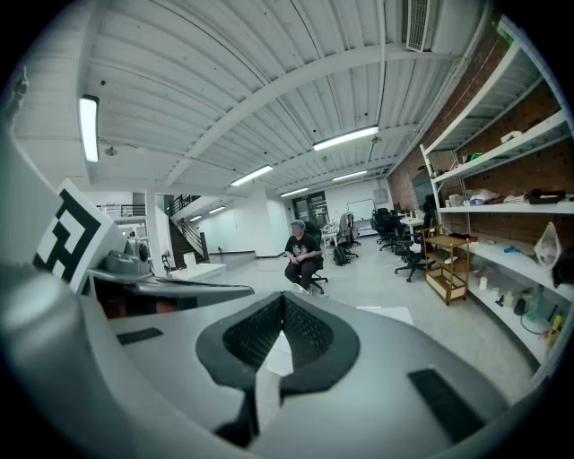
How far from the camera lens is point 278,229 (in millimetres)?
5315

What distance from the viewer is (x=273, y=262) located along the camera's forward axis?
4487 millimetres

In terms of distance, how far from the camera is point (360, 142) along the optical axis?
8.223ft

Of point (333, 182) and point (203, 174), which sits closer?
point (203, 174)

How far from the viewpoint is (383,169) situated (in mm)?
4297

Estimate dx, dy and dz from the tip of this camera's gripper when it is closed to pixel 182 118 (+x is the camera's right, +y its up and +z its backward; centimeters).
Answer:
(-140.1, 154.4, -117.5)

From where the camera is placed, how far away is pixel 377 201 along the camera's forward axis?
4.629 m

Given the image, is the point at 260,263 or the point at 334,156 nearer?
the point at 334,156

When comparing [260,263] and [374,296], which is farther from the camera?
[260,263]

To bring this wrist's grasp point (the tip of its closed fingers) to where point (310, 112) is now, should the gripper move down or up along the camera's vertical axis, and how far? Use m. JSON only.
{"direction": "up", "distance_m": 1.897}

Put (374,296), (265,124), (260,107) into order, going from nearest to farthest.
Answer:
(260,107) → (374,296) → (265,124)

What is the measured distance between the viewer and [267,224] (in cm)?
503.8

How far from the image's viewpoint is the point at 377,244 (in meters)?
4.046

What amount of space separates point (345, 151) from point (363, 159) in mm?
1070

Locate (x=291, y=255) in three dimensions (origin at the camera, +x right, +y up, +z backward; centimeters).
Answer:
(10.3, -45.3, -213.1)

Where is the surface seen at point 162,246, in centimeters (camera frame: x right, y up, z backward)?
(-473.8, -75.2, -416.5)

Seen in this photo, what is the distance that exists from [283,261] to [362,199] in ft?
12.457

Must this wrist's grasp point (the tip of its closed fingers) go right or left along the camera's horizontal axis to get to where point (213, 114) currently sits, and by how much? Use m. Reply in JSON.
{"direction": "left", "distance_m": 0.990}

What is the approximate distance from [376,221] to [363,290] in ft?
9.338

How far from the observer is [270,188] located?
5.347m

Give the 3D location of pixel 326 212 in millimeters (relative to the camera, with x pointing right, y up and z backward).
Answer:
(1568, 568, -5108)

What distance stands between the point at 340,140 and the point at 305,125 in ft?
2.218

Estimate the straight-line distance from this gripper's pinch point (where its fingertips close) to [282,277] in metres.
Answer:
3.067

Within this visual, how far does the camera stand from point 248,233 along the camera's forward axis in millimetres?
5330

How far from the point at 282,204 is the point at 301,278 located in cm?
433.4

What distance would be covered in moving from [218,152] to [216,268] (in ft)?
7.190

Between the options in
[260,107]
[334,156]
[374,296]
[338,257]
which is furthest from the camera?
[334,156]
